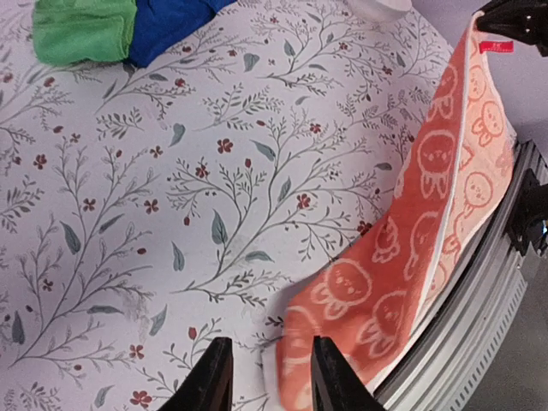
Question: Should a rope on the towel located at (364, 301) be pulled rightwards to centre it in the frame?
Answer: no

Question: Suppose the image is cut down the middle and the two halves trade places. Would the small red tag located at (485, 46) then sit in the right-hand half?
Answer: no

